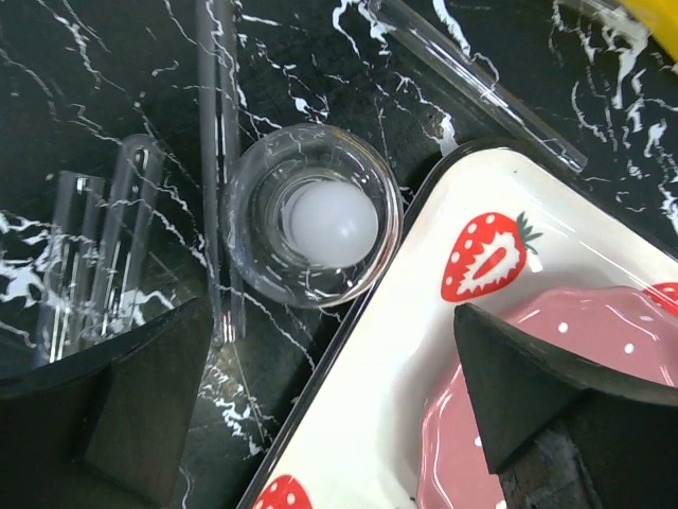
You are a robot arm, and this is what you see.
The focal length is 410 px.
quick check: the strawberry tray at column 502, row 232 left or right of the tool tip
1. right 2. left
1
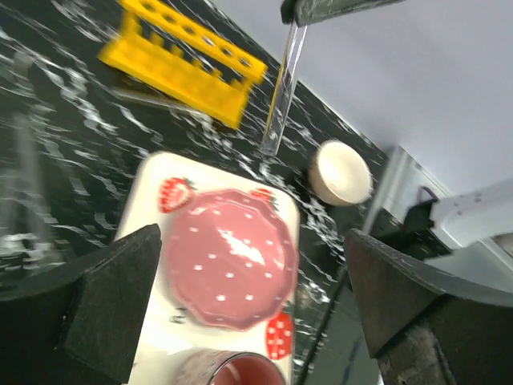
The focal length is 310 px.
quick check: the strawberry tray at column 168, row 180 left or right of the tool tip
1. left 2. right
1
